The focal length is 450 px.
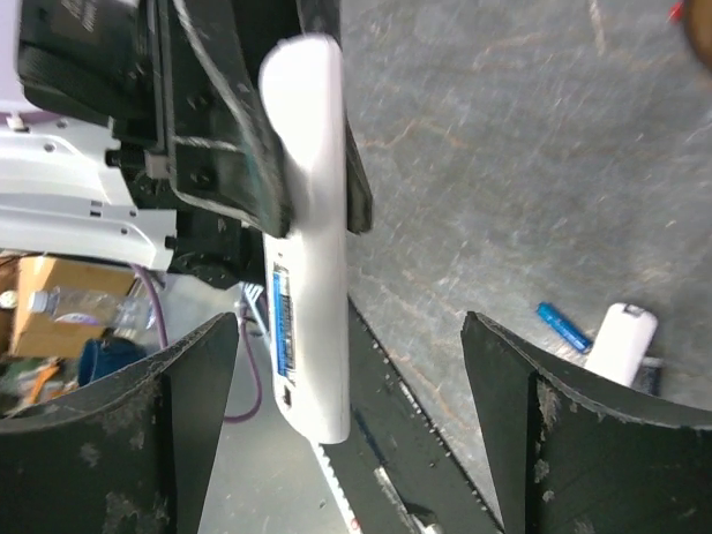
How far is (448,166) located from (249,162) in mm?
290

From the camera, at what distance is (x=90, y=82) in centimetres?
22.7

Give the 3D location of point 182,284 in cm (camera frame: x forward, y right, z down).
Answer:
(73.5, -28.3, 2.8)

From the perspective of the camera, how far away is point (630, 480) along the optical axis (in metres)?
0.061

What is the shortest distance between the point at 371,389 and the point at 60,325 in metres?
0.706

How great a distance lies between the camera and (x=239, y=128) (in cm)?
15.6

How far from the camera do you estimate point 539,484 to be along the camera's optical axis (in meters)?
0.090

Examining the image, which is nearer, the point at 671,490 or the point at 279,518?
the point at 671,490

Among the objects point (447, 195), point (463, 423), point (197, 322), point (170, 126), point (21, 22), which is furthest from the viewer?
point (197, 322)

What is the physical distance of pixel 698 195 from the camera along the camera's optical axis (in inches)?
10.49

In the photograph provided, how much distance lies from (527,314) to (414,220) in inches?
5.47

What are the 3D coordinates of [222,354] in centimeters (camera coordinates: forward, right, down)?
(13.3, -3.9, 2.6)

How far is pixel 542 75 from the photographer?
0.354m

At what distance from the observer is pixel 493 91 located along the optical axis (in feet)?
1.258

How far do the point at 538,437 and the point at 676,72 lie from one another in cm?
30.5

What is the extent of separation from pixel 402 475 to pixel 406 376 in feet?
0.263

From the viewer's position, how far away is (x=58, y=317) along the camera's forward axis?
0.681 meters

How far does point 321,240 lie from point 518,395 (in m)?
0.074

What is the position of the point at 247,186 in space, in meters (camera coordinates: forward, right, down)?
(0.152, -0.037, -0.027)

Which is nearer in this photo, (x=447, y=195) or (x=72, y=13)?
(x=72, y=13)

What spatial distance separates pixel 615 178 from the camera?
30.1 centimetres

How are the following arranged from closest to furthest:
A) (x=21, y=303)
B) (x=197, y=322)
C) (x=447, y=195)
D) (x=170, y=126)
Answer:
(x=170, y=126) → (x=447, y=195) → (x=197, y=322) → (x=21, y=303)

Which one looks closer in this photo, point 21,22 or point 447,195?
point 21,22
